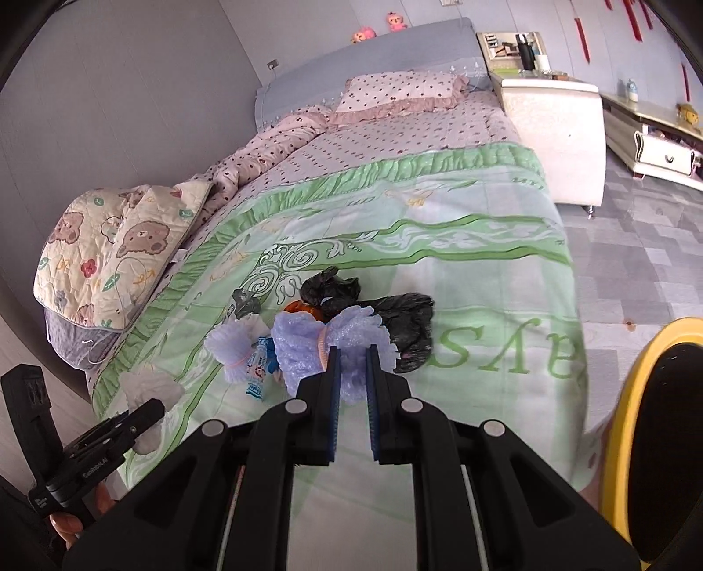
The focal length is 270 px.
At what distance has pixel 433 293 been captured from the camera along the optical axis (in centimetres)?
31.3

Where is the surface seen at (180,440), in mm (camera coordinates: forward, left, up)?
(284, 250, -226)

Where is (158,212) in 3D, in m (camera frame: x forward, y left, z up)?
(0.893, 0.820, 0.308)

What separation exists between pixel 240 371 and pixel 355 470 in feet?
0.632

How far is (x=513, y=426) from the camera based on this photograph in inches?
6.79

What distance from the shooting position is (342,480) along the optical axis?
19.4cm

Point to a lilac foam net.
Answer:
(325, 347)

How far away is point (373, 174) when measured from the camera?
67.2cm

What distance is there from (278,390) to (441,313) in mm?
209

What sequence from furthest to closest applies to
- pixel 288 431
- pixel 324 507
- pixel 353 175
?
pixel 353 175 > pixel 324 507 > pixel 288 431

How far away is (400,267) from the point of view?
1.225ft

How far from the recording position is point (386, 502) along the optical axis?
0.167 meters

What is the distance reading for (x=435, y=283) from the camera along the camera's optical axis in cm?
32.2

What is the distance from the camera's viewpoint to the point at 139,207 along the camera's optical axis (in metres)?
0.898

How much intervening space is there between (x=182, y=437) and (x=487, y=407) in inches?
15.41

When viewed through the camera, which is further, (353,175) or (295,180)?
(295,180)

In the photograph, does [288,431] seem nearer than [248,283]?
Yes

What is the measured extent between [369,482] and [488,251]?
29.8cm
